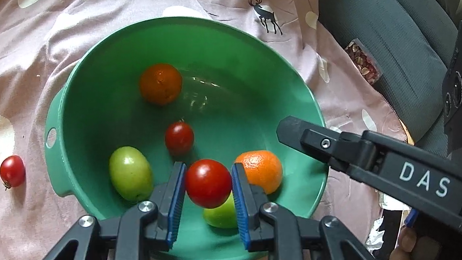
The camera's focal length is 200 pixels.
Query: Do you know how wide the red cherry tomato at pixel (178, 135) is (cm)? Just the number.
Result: 2.7
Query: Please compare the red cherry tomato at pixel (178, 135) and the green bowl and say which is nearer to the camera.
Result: red cherry tomato
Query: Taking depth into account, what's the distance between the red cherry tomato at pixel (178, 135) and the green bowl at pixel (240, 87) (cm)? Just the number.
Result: 10.1
